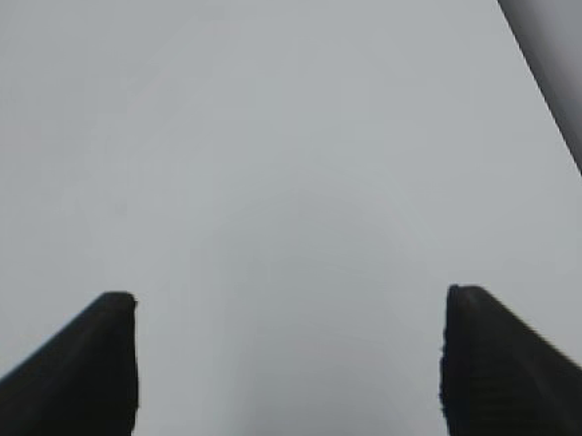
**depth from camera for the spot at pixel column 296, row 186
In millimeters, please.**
approximately 451 mm

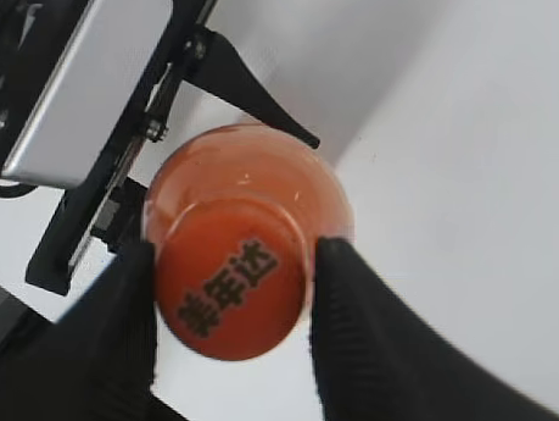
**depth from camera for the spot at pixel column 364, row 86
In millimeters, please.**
approximately 340 mm

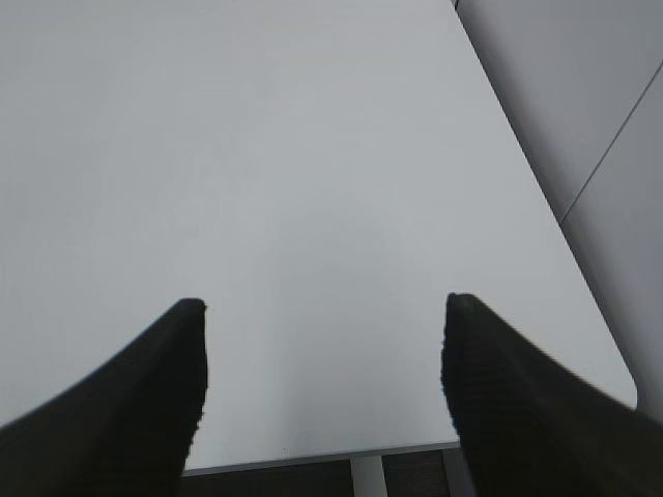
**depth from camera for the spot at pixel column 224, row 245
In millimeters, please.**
approximately 427 mm

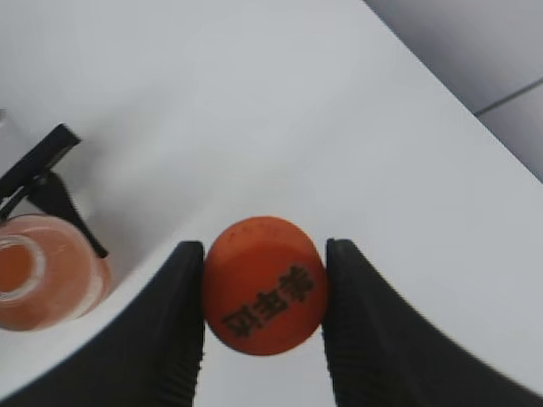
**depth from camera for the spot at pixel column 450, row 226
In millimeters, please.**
approximately 519 mm

